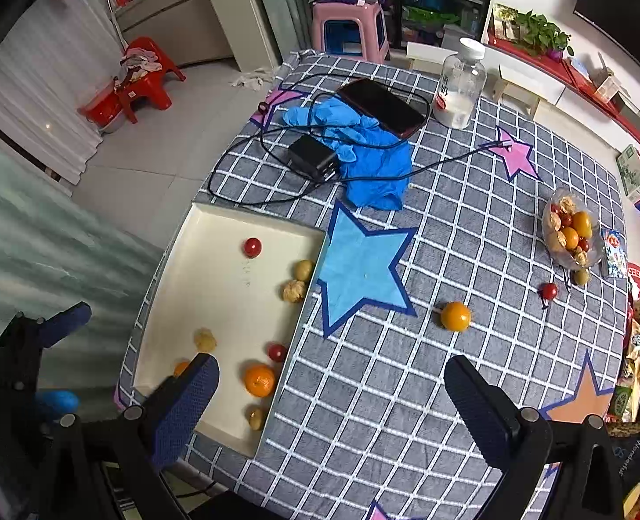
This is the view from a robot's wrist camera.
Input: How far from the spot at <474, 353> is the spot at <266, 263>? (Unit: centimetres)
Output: ~26.4 centimetres
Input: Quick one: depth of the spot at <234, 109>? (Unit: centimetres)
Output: Looks like 116.6 centimetres.
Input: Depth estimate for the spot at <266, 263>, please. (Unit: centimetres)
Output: 31.6 centimetres from the camera.
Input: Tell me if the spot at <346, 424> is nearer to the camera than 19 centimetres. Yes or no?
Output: No.
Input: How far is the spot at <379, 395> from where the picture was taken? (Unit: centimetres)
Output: It's 25.6 centimetres away.
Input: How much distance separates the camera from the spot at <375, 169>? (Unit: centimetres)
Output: 33.0 centimetres or so.
